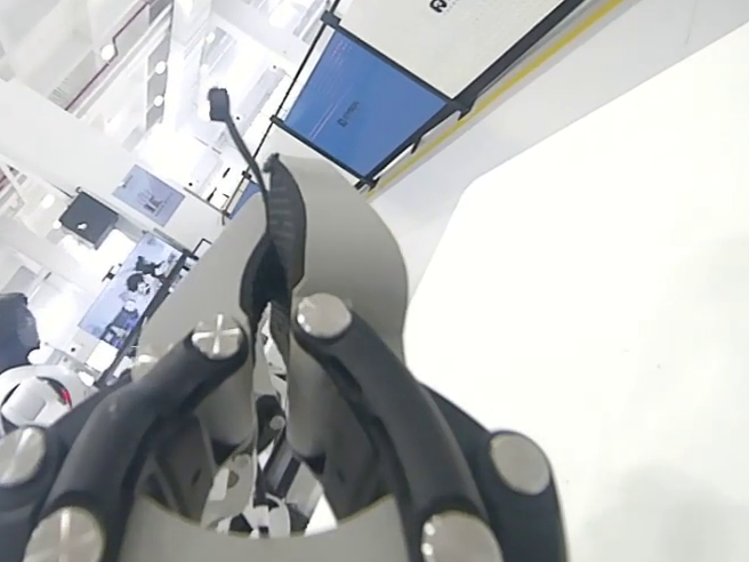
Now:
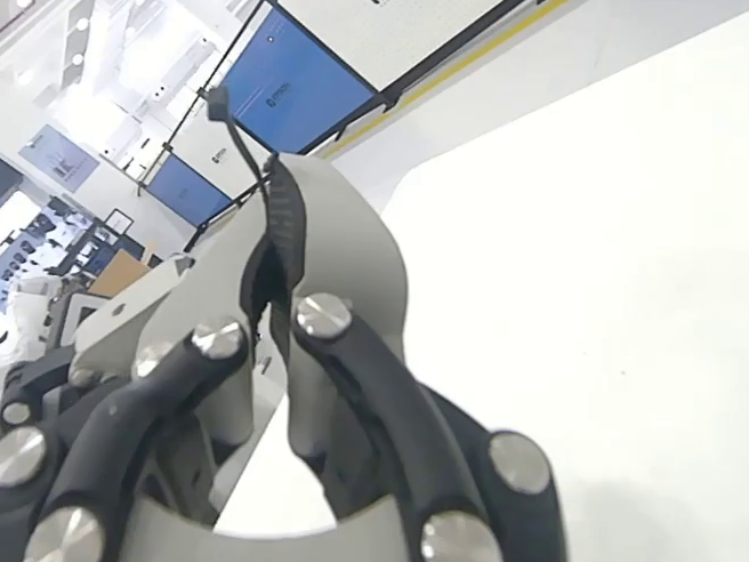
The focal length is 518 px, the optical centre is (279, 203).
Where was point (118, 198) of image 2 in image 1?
[204, 228]
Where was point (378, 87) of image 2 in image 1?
[450, 94]
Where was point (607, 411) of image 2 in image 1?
[643, 401]
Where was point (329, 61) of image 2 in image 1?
[398, 74]
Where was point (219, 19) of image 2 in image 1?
[287, 45]
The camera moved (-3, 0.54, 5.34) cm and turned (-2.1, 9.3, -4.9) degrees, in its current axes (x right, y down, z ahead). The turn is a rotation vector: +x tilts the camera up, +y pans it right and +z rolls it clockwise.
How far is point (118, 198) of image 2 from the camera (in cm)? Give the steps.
In image 1: (204, 228)
Lens distortion: small
Without the rotation = (204, 228) rotated by (2.1, -9.3, 4.9) degrees = (114, 199)
Disparity in x = 114 − 118 = -4 px, too small to triangulate
Depth by eye ≈ 514.1 cm
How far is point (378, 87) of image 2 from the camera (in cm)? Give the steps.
In image 1: (450, 94)
Lens distortion: small
Without the rotation = (450, 94) rotated by (2.1, -9.3, 4.9) degrees = (371, 90)
Disparity in x = 371 − 378 = -7 px, too small to triangulate
Depth by eye ≈ 323.4 cm
